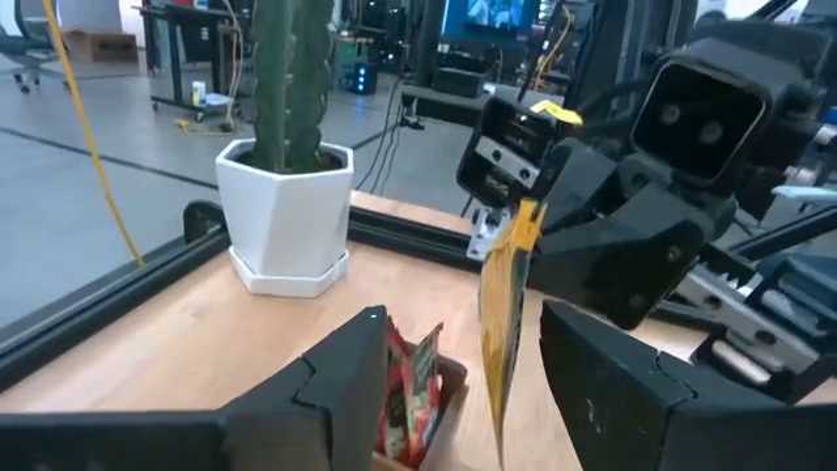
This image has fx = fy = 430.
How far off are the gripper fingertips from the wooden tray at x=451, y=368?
0.201 metres
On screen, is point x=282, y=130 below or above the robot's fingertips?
above
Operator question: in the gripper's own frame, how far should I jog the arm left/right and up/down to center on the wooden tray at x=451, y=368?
right 0.010 metres; down 0.131 metres
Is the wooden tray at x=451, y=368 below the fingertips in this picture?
yes
